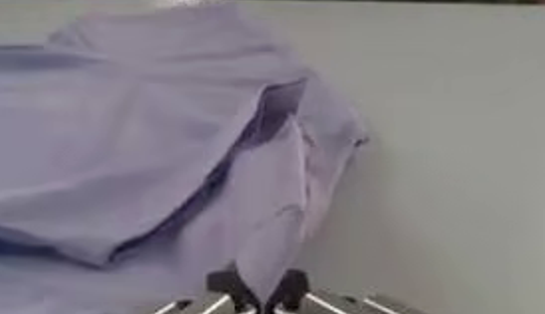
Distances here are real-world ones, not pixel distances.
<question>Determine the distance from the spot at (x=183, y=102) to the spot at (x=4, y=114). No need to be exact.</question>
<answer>Measured in 3D, the distance from the spot at (x=183, y=102) to the spot at (x=4, y=114) is 11 cm.</answer>
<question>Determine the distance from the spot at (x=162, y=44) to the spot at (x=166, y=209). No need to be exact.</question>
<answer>Measured in 3D, the distance from the spot at (x=162, y=44) to the spot at (x=166, y=209) is 22 cm.</answer>
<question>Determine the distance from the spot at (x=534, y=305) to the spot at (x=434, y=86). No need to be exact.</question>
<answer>Measured in 3D, the distance from the spot at (x=534, y=305) to the spot at (x=434, y=86) is 21 cm.</answer>
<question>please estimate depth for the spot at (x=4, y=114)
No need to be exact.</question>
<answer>The camera is separated from the spot at (x=4, y=114) by 40 cm.</answer>
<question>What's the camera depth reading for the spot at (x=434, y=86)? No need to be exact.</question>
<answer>The scene depth at the spot at (x=434, y=86) is 46 cm.</answer>
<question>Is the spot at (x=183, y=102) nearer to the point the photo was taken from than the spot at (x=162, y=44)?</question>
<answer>yes</answer>
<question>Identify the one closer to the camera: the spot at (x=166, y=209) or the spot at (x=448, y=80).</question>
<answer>Between the spot at (x=166, y=209) and the spot at (x=448, y=80), the one more in the foreground is the spot at (x=166, y=209).</answer>
